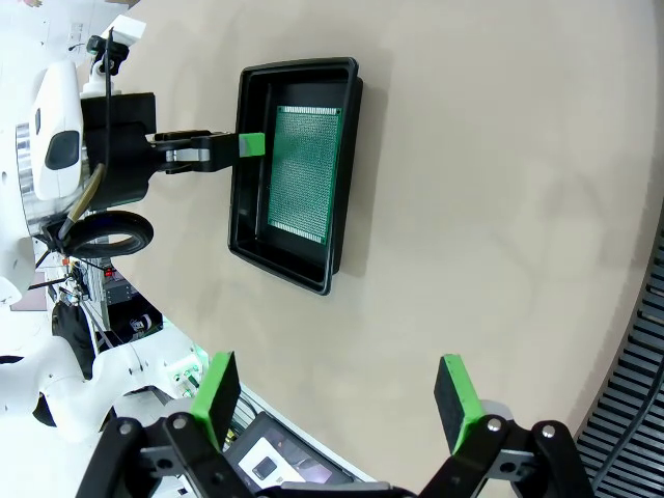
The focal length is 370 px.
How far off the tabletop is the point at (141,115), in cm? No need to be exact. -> 14 centimetres
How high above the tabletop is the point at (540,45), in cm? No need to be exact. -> 0 centimetres
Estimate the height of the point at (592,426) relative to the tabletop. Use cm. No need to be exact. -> 2 centimetres
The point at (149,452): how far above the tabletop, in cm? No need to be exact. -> 23 centimetres
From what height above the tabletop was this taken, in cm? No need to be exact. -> 25 centimetres
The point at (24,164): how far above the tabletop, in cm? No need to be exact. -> 23 centimetres
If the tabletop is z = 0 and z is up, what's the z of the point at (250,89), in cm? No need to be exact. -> 3 centimetres
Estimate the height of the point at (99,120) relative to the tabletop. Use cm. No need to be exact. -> 17 centimetres
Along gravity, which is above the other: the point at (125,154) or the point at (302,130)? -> the point at (125,154)
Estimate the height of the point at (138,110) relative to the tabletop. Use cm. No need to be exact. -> 14 centimetres
